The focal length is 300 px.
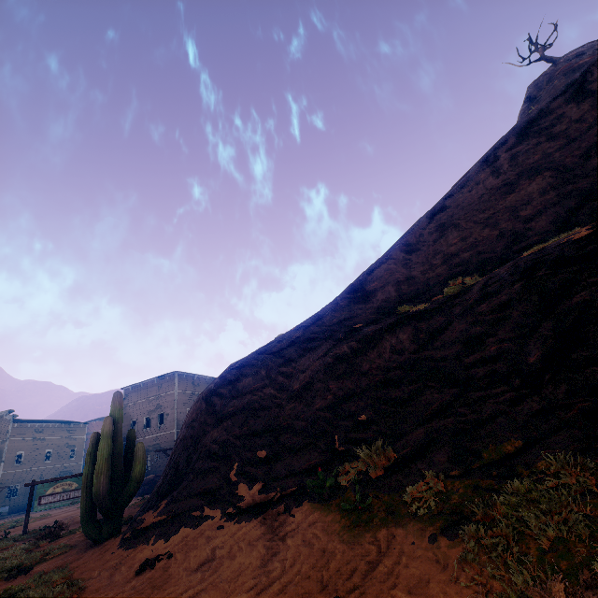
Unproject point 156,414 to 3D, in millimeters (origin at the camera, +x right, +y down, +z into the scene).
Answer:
(-15503, 12555, 32531)

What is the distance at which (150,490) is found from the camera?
2473 centimetres

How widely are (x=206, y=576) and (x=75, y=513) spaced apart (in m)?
23.1

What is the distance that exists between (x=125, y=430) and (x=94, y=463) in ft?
96.5

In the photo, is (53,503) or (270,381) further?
(53,503)

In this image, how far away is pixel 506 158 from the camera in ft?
39.2

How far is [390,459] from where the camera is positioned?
567cm

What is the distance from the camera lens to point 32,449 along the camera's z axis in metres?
42.9

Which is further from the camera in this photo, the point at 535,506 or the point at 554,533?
the point at 535,506

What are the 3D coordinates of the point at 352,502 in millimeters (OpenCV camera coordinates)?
(920, 3481, 5121)

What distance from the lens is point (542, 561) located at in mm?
2744

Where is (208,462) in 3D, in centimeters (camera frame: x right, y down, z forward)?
(-270, 487, 894)

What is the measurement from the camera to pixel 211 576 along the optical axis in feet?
14.9

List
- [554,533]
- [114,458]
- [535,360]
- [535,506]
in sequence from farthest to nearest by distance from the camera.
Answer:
[114,458] → [535,360] → [535,506] → [554,533]

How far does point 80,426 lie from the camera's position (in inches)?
2000

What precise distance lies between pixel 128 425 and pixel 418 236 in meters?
35.9

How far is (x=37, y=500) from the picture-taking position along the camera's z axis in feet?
47.1

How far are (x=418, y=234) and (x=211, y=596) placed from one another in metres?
13.9

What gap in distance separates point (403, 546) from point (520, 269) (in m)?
6.72

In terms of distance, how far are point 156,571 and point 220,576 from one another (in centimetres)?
171

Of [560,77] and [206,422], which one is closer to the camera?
[206,422]

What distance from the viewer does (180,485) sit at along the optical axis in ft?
30.2

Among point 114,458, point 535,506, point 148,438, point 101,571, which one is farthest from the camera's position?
point 148,438
